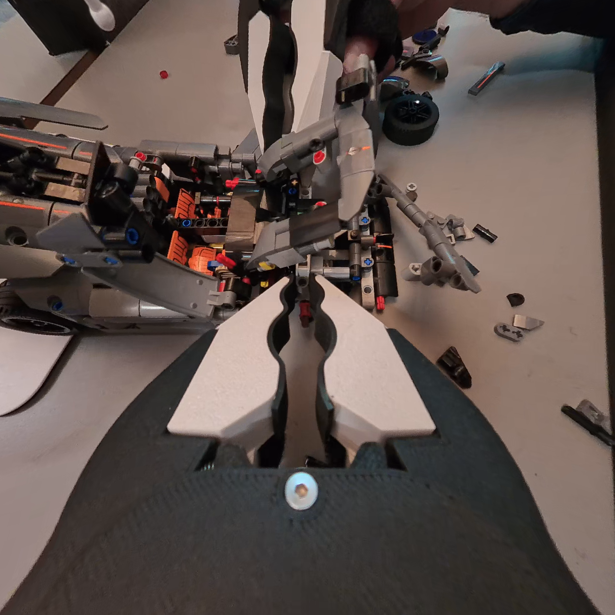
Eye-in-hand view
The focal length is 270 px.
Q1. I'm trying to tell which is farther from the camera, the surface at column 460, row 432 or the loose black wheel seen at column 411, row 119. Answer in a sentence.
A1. Seen from the camera, of the surface at column 460, row 432 and the loose black wheel seen at column 411, row 119 the further one is the loose black wheel seen at column 411, row 119.

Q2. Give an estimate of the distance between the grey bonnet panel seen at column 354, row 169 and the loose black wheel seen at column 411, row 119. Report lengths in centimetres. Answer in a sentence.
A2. The actual distance between the grey bonnet panel seen at column 354, row 169 and the loose black wheel seen at column 411, row 119 is close to 15.5 centimeters.

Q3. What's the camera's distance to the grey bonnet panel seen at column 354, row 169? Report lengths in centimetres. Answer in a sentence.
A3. The distance from the camera to the grey bonnet panel seen at column 354, row 169 comes out to 11.2 centimeters.

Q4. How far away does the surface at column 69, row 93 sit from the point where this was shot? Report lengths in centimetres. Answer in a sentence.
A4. The distance from the camera to the surface at column 69, row 93 comes out to 27.8 centimeters.

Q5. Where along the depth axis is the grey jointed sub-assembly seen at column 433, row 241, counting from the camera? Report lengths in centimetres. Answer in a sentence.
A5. From the viewpoint of this photo, the grey jointed sub-assembly seen at column 433, row 241 is 14.9 centimeters away.

